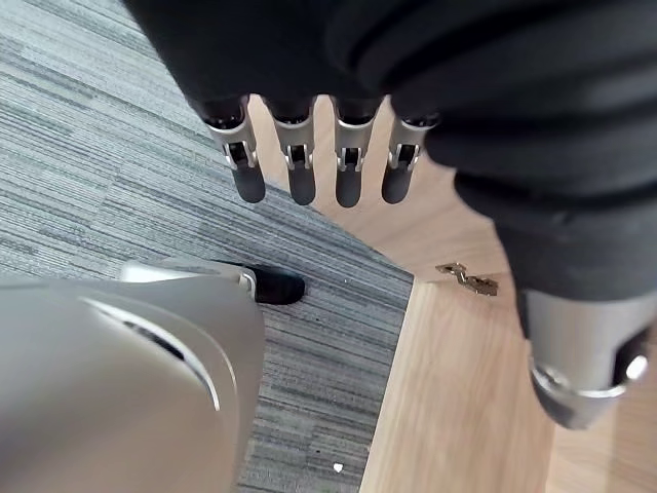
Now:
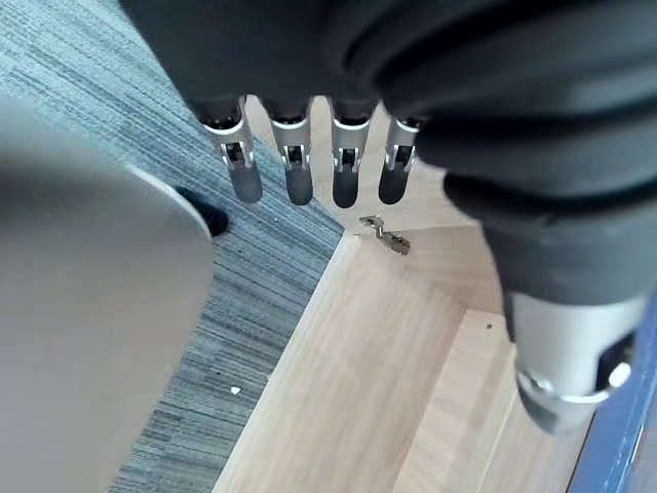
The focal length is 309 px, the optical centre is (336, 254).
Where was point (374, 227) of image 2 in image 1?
[453, 273]
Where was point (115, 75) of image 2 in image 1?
[189, 185]
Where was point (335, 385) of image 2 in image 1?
[443, 449]
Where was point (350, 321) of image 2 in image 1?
[444, 375]
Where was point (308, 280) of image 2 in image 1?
[388, 337]
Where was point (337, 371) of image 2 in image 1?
[442, 433]
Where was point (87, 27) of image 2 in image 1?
[160, 150]
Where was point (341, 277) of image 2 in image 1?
[424, 329]
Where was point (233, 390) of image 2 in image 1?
[336, 468]
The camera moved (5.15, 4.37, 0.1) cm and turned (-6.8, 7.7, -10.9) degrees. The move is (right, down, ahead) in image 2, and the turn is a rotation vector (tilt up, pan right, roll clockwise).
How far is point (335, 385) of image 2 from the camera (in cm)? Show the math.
Match in image 1: (443, 449)
Lens distortion: small
Without the rotation = (443, 449) rotated by (6.8, -7.7, 10.9) degrees = (362, 408)
Shift in x = 362 - 335 = 27 px
Pixels from centre = 362 - 336 = 26 px
Depth = (focal length · move right - pixels from centre · move ahead) / shift = (309 · 5.15 - 26 · 0.1) / 27 = (1591.35 - 2.6) / 27 = 1588.75 / 27 = 58.8 cm
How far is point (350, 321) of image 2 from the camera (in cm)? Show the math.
Match in image 1: (444, 375)
Lens distortion: small
Without the rotation = (444, 375) rotated by (6.8, -7.7, 10.9) degrees = (377, 344)
Shift in x = 377 - 350 = 27 px
Pixels from centre = 377 - 336 = 41 px
Depth = (focal length · move right - pixels from centre · move ahead) / shift = (309 · 5.15 - 41 · 0.1) / 27 = (1591.35 - 4.1) / 27 = 1587.25 / 27 = 58.8 cm
